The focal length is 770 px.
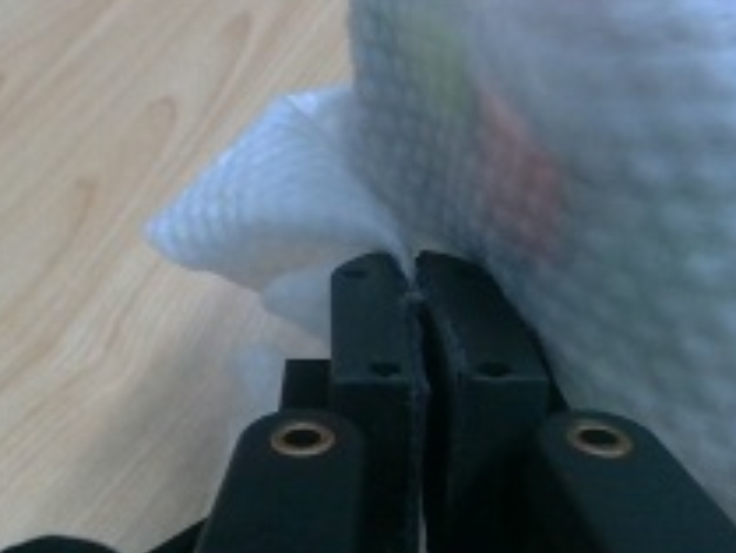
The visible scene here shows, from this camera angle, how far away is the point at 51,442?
0.197 m

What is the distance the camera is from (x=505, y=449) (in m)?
0.077

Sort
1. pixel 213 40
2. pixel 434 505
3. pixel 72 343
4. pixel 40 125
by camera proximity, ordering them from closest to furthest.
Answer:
pixel 434 505 → pixel 72 343 → pixel 40 125 → pixel 213 40

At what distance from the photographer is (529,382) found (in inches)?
2.99

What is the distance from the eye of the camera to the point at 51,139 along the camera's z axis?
0.257 metres

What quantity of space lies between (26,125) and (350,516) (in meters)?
0.243

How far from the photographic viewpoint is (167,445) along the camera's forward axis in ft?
0.646

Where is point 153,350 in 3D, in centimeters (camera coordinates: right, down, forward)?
(-6.0, 2.1, 21.2)

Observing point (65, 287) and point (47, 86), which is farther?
point (47, 86)

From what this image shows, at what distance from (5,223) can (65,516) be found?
0.100 metres

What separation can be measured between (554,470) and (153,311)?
17.1 cm

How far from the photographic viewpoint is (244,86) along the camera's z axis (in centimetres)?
27.0

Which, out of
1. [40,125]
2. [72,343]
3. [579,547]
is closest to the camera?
[579,547]

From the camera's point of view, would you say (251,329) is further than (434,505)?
Yes

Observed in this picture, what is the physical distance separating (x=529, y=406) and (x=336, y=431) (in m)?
0.020

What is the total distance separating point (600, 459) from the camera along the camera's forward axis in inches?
2.71

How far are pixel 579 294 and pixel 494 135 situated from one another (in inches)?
1.02

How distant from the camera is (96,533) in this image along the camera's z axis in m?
0.184

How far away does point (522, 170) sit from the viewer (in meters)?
0.100

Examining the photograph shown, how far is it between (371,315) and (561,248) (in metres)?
0.023

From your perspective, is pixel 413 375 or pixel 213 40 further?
pixel 213 40

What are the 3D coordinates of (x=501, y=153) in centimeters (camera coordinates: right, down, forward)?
(1.7, -1.6, 10.2)

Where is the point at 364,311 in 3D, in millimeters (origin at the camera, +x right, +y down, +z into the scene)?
(-1, 4, 92)
